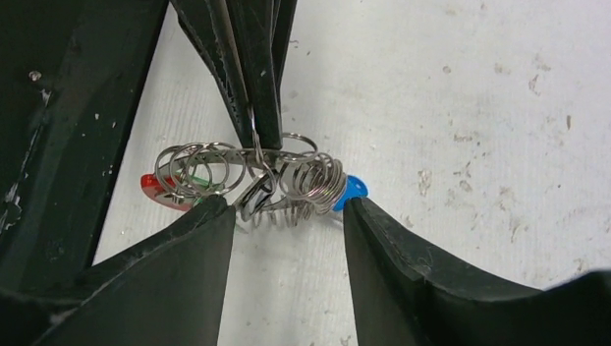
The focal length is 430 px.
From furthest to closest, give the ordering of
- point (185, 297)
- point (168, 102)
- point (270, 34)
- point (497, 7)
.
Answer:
1. point (497, 7)
2. point (168, 102)
3. point (270, 34)
4. point (185, 297)

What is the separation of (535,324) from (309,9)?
0.35 m

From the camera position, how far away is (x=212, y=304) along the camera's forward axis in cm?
12.1

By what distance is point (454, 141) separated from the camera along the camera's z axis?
341mm

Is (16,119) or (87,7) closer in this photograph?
(16,119)

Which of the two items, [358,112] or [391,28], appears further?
[391,28]

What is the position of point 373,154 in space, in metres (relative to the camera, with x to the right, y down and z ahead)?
(0.052, -0.014, 0.331)

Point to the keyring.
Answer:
(275, 177)

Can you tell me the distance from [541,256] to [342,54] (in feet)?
0.72

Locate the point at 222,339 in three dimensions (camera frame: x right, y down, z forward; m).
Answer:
(-0.055, 0.110, 0.286)

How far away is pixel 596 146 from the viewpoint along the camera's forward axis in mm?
353

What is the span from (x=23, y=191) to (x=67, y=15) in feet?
0.48

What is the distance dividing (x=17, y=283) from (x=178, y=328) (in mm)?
259

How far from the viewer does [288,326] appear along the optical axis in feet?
0.96

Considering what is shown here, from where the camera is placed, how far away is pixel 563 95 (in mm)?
362

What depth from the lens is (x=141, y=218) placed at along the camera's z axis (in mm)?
300

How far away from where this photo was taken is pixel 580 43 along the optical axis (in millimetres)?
378

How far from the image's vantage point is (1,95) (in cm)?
31.0
